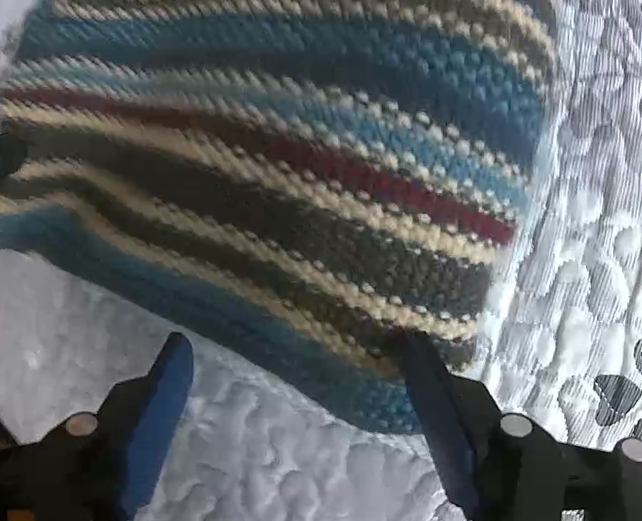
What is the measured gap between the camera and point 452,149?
4.43 inches

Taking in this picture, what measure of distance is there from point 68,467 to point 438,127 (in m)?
0.119

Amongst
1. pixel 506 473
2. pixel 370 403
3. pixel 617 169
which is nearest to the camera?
pixel 506 473

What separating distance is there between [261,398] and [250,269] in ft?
0.274

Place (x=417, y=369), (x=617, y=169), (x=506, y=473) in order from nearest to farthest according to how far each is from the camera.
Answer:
(x=506, y=473)
(x=417, y=369)
(x=617, y=169)

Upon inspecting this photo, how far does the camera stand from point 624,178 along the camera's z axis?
0.155 m

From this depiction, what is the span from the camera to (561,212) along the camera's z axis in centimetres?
16.3

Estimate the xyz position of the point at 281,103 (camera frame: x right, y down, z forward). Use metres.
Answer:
(-0.012, -0.047, 0.124)

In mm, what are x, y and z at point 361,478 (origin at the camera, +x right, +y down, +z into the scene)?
(19, 97, 177)

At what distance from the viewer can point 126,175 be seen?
0.158 metres

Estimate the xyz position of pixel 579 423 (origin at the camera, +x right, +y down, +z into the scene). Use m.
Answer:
(0.108, 0.069, 0.150)

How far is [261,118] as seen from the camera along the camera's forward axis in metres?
0.127

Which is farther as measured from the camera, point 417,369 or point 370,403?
point 370,403

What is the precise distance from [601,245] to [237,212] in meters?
0.147

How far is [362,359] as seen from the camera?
129mm

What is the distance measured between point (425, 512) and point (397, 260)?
0.402ft

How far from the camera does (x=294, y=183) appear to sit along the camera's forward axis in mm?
126

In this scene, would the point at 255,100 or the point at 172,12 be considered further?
the point at 172,12

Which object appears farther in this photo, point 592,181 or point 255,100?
point 592,181

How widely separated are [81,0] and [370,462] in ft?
0.820

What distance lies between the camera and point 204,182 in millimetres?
141

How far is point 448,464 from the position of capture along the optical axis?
0.084 m

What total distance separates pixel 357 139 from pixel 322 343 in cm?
6.3
